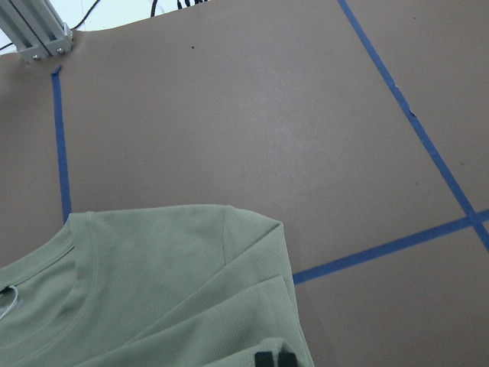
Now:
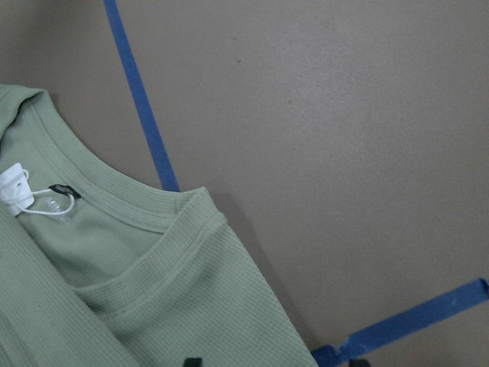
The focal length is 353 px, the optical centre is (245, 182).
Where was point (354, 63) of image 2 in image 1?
[189, 171]
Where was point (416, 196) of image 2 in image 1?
[197, 254]
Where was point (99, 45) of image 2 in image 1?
[45, 127]
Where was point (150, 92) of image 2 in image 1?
[70, 166]
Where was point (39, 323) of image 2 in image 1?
out of view
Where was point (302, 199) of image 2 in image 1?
[139, 247]
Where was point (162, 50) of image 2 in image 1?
[84, 139]
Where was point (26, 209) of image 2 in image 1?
out of view
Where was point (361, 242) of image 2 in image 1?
[163, 275]
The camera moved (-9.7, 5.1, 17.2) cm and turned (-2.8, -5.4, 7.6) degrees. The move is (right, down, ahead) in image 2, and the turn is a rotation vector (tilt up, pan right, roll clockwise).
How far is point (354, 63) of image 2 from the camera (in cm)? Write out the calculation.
In image 1: (189, 171)
Lens distortion: small
With the camera's turn undone = (189, 171) rotated by (2.8, 5.4, -7.6) degrees = (220, 159)
Parallax in x = 220 - 354 = -134 px
Pixels from centre = 220 - 245 = -25 px
Depth = (focal length · move right - pixels from centre · move ahead) / parallax = (353 · (-9.7) - (-25) · 17.2) / (-134) = (-3424.1 - (-430)) / (-134) = -2994.1 / (-134) = 22.3 cm
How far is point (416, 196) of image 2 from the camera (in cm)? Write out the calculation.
In image 1: (197, 254)
Lens distortion: small
With the camera's turn undone = (197, 254) rotated by (2.8, 5.4, -7.6) degrees = (239, 239)
Parallax in x = 239 - 416 = -177 px
Pixels from centre = 239 - 245 = -6 px
Depth = (focal length · move right - pixels from centre · move ahead) / parallax = (353 · (-9.7) - (-6) · 17.2) / (-177) = (-3424.1 - (-103.2)) / (-177) = -3320.9 / (-177) = 18.8 cm
